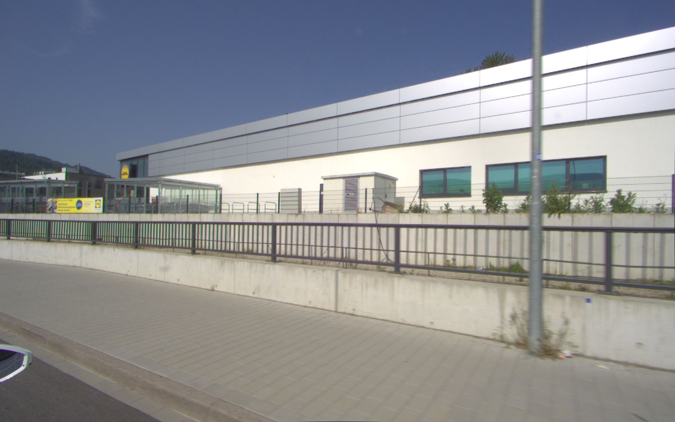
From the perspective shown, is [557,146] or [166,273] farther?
[557,146]

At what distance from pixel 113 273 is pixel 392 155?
47.9ft

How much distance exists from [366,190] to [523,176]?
726 centimetres

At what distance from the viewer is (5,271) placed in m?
8.97

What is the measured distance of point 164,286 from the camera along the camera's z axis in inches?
290

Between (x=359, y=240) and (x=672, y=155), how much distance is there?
40.4 ft

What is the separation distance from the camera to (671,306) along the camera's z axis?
747 cm

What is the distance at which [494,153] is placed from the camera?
16.5 meters

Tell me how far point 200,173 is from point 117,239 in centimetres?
2164

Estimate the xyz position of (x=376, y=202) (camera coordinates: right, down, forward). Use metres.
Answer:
(1.85, -0.67, 16.47)

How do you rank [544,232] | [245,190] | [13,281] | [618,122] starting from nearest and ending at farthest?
[544,232] < [13,281] < [618,122] < [245,190]

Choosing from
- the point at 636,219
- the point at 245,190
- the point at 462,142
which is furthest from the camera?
the point at 245,190

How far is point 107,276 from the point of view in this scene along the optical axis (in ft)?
28.0

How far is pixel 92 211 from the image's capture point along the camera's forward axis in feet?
78.9

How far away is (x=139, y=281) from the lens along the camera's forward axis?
7852mm

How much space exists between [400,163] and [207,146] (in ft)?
58.9

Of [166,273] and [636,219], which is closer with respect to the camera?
[166,273]

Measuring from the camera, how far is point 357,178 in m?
16.8

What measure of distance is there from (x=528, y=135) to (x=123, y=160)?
39.7 m

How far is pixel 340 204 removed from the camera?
1728 centimetres

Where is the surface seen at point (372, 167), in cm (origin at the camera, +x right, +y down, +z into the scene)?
(203, -283, 2027)

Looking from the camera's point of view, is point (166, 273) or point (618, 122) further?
point (618, 122)

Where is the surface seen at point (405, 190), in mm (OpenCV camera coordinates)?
(3703, -1449, 19023)
